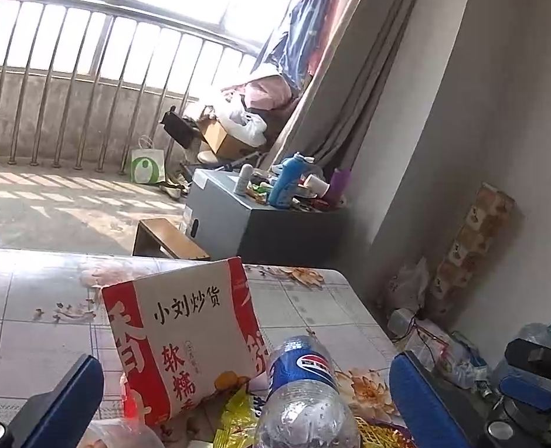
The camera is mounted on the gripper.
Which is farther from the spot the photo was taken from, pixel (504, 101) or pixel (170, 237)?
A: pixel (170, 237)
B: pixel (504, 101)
B

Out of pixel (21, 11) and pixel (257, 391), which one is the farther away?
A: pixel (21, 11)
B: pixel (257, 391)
A

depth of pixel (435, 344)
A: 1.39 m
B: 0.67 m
A

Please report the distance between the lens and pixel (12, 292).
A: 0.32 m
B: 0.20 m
A

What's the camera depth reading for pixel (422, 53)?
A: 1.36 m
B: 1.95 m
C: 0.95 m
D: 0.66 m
A

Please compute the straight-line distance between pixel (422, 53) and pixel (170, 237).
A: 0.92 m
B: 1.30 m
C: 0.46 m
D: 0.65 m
B

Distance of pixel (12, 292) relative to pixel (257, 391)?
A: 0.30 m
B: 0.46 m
A

